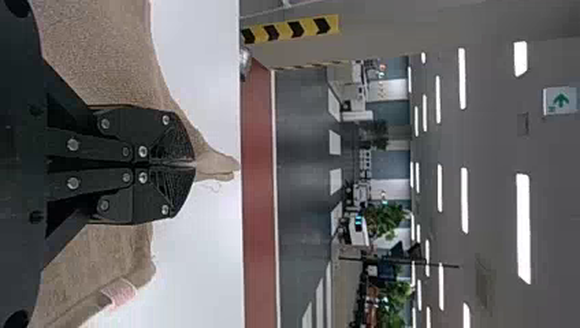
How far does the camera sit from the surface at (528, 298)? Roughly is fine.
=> It's about 135 in away.
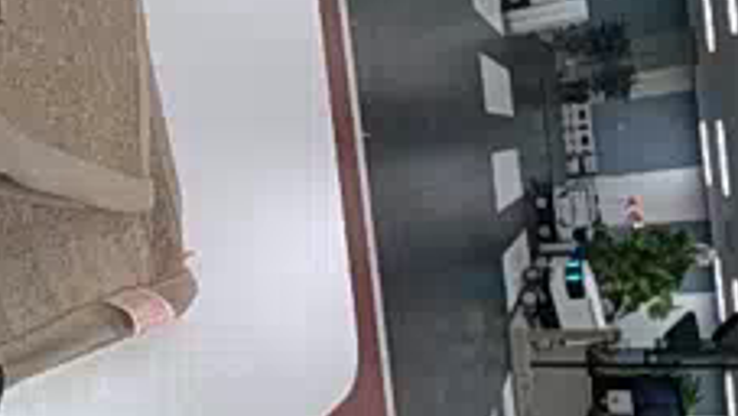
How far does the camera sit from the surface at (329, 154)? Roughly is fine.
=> It's about 23 in away.
